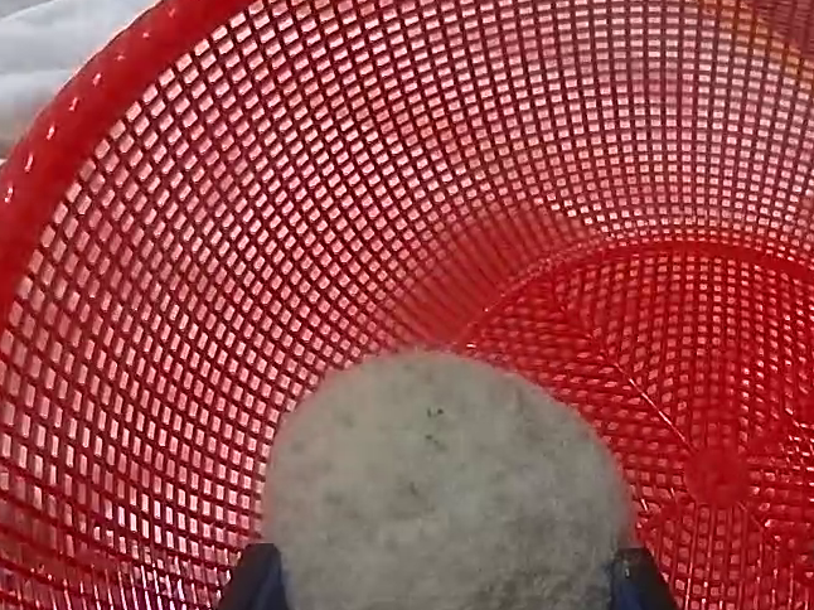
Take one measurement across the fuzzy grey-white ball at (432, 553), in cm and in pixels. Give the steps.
Actual size ≈ 5.1 cm
Endpoints: (263, 523), (608, 585)
Apparent size = √((608 - 263)² + (585 - 523)²) = 351 px
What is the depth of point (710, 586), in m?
0.183
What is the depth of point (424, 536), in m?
0.102
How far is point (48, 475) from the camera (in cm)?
14.2
